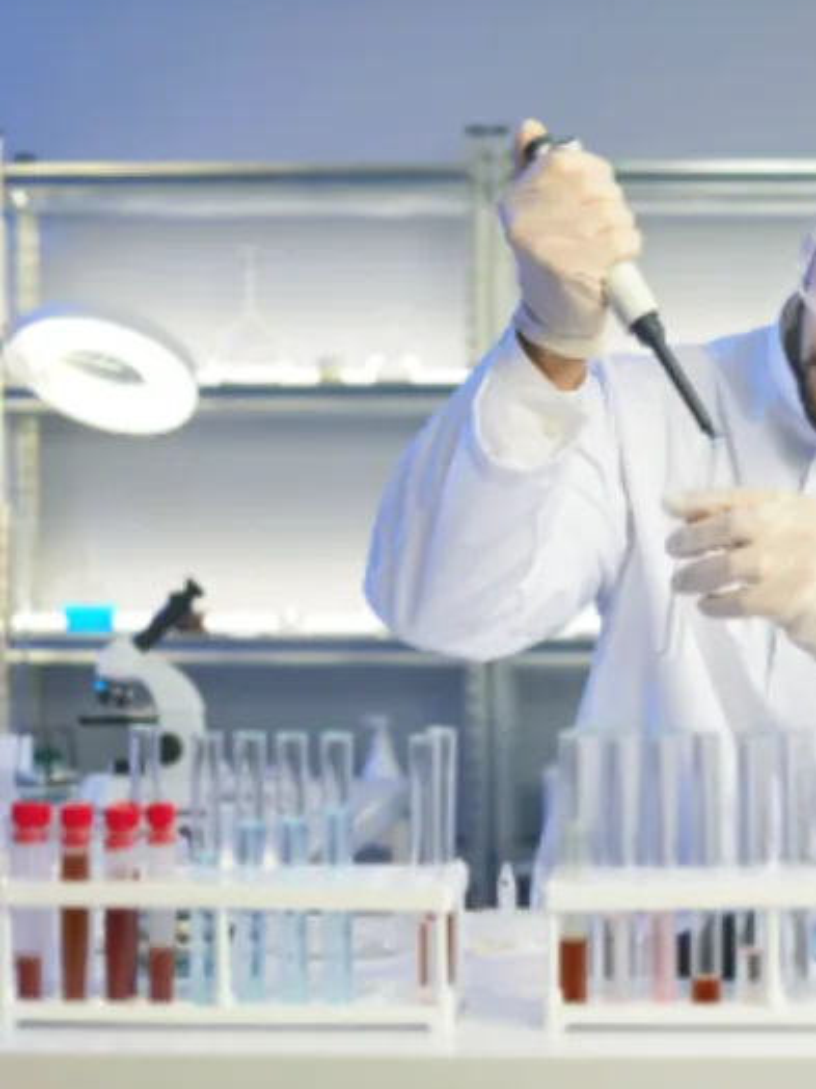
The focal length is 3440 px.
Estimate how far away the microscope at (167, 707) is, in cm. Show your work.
Edge pixels: (177, 589), (181, 809)
Real span ≈ 24.7 cm
Apparent span = √((181 - 177)² + (809 - 589)²) = 220 px
Distance = focal length · real span / apparent span = 3440 · 24.7 / 220 = 386.2 cm
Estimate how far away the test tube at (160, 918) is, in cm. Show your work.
Edge pixels: (160, 801), (160, 1002)
Real span ≈ 11.0 cm
Apparent span = 1002 - 801 = 201 px
Distance = focal length · real span / apparent span = 3440 · 11.0 / 201 = 188.3 cm
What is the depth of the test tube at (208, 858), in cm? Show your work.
Edge pixels: (208, 730), (205, 1003)
Real span ≈ 15.1 cm
Apparent span = √((208 - 205)² + (1003 - 730)²) = 273 px
Distance = focal length · real span / apparent span = 3440 · 15.1 / 273 = 190.3 cm
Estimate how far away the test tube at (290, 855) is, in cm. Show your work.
Edge pixels: (291, 730), (295, 1001)
Real span ≈ 15.0 cm
Apparent span = √((295 - 291)² + (1001 - 730)²) = 271 px
Distance = focal length · real span / apparent span = 3440 · 15.0 / 271 = 190.4 cm
